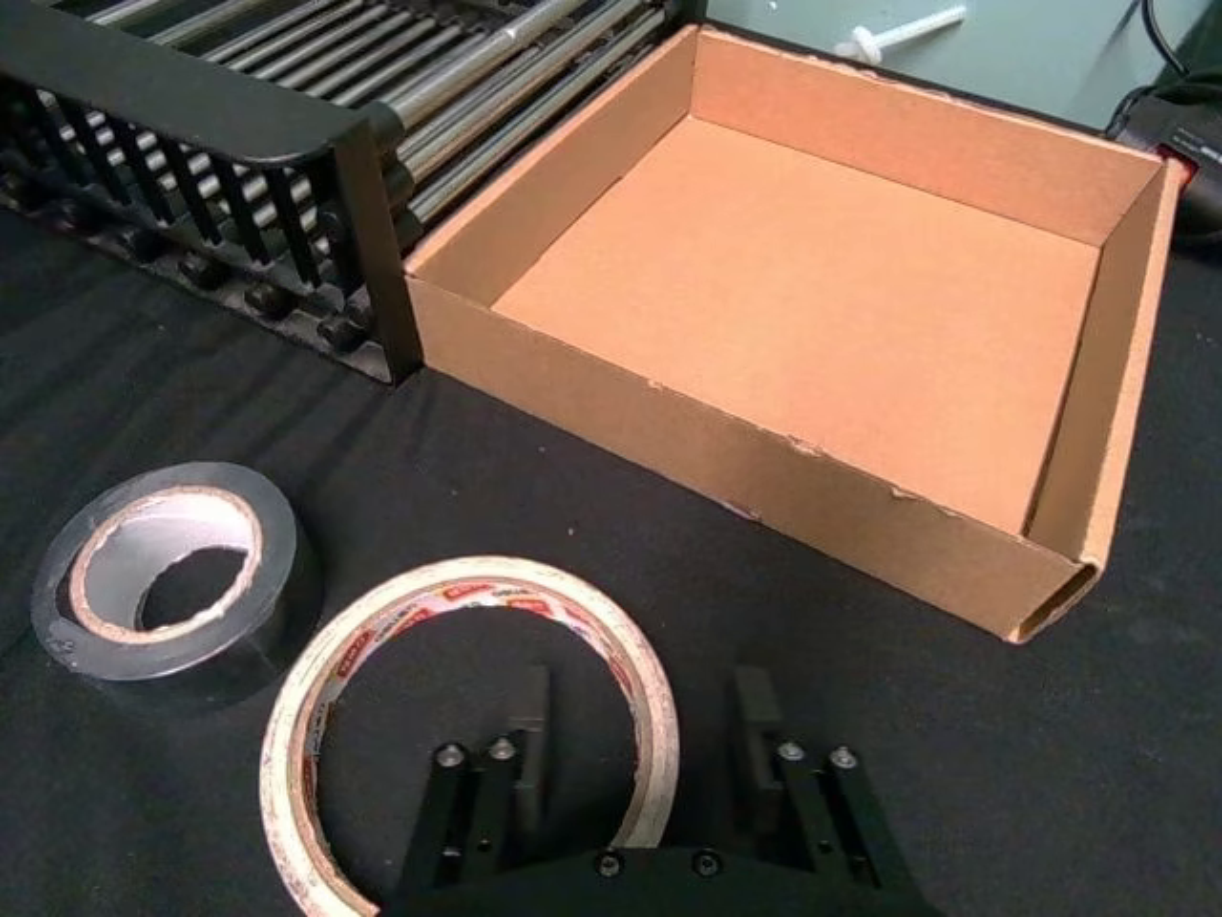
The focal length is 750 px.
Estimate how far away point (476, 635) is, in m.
0.195
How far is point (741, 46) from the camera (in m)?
0.326
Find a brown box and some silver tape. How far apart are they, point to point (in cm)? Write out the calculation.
Brown box: at (764, 488), depth ≈ 20.6 cm
Silver tape: at (178, 575), depth ≈ 20.3 cm
Offset across the image ≈ 16.1 cm
Depth offset = 20.6 − 20.3 = 0.3 cm
Distance = √(offset across the image² + depth offset²) = √(16.1² + 0.3²) = 16.1 cm
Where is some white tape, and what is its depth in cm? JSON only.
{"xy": [384, 660], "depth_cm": 19.1}
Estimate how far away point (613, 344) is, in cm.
26.0
